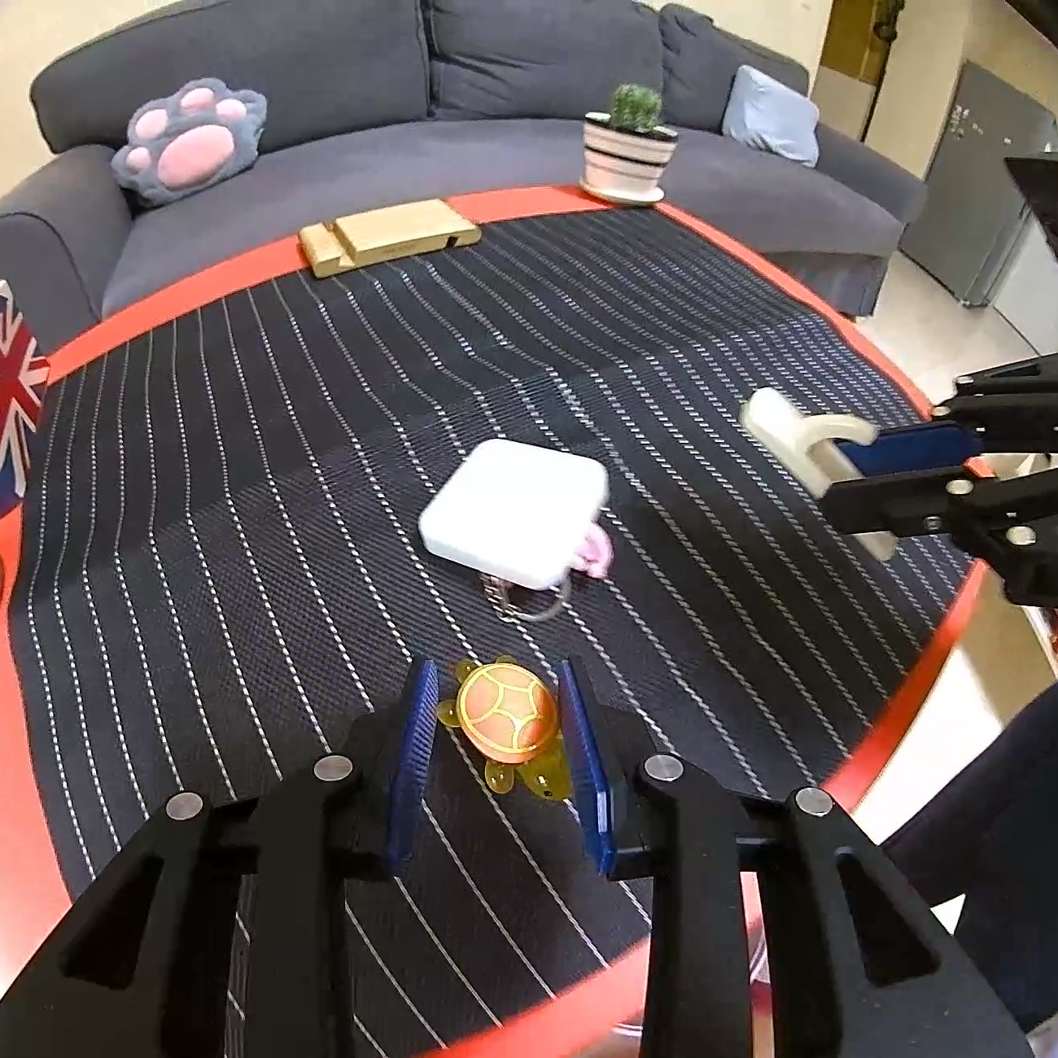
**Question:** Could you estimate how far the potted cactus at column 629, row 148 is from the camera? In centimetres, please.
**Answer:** 34.4 centimetres.

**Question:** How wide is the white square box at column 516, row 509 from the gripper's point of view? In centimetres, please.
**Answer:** 5.5 centimetres.

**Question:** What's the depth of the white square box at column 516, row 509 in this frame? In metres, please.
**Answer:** 0.179 metres.

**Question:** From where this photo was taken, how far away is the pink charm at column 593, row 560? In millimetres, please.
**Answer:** 180 millimetres.

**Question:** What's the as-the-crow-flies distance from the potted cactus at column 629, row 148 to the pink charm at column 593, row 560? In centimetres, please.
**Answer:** 42.3 centimetres.

